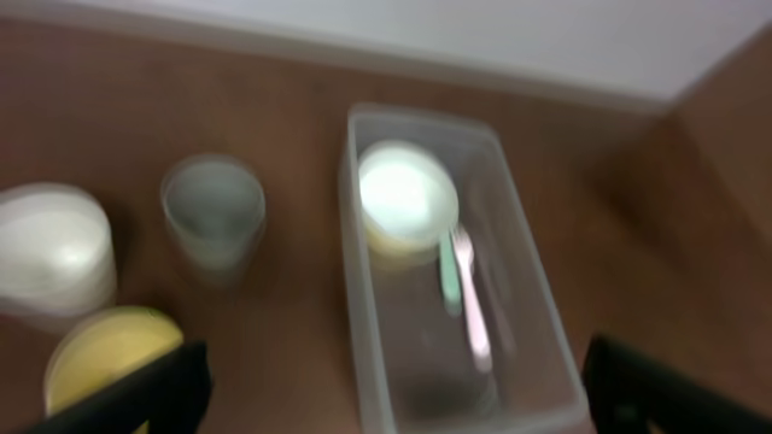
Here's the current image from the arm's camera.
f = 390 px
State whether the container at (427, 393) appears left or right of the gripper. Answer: right
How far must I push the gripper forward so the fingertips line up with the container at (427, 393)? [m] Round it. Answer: 0.20 meters
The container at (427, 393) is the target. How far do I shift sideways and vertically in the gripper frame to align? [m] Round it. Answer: 0.04 meters to the right, 0.25 meters down
